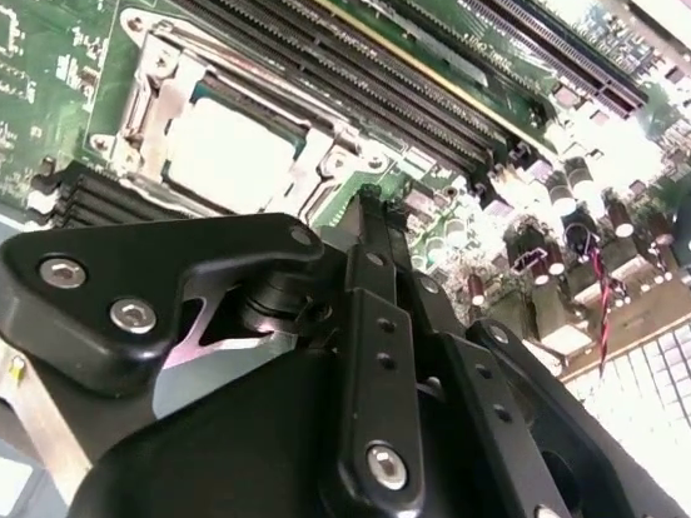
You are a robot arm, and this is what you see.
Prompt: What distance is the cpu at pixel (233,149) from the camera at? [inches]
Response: It's roughly 7.1 inches from the lens.

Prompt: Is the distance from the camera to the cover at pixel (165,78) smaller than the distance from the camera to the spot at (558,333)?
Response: yes

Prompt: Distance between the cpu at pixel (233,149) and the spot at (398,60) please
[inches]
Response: Somewhere around 2.6 inches.

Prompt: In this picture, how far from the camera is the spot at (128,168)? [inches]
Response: Somewhere near 7.7 inches.

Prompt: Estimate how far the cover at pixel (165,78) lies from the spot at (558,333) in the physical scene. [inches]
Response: Approximately 7.0 inches.

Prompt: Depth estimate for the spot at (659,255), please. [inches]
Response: Close to 7.5 inches.

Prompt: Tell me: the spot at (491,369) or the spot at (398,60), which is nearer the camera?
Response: Looks like the spot at (491,369).

